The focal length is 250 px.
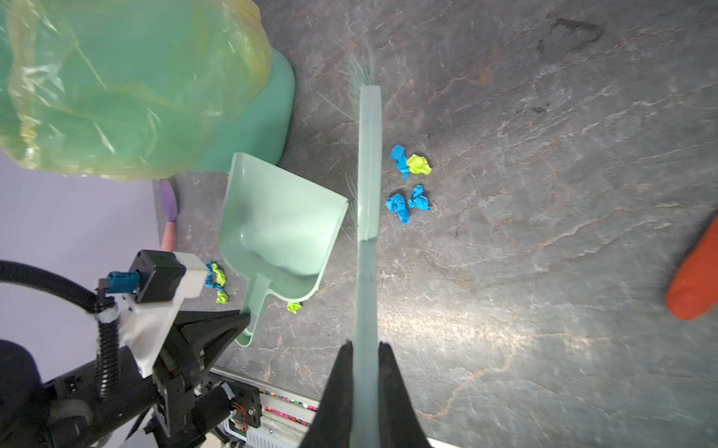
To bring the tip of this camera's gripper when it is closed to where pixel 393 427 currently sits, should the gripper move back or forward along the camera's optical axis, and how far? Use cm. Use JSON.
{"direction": "back", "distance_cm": 3.4}

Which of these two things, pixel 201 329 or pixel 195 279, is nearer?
pixel 195 279

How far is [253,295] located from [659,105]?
42.8 cm

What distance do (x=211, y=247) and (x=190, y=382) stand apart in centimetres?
37.4

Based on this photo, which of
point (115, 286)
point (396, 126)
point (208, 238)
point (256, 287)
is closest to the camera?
point (115, 286)

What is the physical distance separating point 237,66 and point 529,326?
1.355 ft

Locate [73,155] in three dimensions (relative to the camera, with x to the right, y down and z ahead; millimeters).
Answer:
(-247, -48, 213)

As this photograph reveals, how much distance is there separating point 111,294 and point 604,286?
41.2 cm

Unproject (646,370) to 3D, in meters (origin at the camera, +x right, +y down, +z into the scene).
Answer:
(0.250, 0.129, 0.222)

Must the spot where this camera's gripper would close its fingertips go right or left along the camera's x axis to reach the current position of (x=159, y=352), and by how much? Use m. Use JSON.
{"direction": "left", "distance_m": 0.172}

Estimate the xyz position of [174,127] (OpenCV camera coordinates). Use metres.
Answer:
(-0.191, -0.084, 0.254)

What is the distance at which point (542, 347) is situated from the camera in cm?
25.9

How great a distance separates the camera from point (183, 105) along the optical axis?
25.1 cm

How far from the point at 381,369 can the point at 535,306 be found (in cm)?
25.3

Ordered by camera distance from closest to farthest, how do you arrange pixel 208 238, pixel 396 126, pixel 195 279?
pixel 195 279 → pixel 396 126 → pixel 208 238

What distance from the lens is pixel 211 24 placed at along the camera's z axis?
0.243 meters

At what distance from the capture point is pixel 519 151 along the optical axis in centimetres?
25.9

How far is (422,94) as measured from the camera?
0.998 ft

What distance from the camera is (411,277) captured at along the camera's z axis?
0.324 m

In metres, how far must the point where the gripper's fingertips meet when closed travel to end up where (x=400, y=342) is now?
0.270

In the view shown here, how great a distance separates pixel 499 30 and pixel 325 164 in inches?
10.00

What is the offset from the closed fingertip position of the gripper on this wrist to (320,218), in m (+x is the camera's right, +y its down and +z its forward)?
(-0.047, -0.048, 0.188)

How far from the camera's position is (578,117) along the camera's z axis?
0.235 meters

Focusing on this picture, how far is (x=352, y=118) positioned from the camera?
0.353 metres

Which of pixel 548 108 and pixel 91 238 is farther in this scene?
pixel 91 238

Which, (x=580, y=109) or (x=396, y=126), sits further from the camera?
(x=396, y=126)

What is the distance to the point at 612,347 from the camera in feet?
0.762
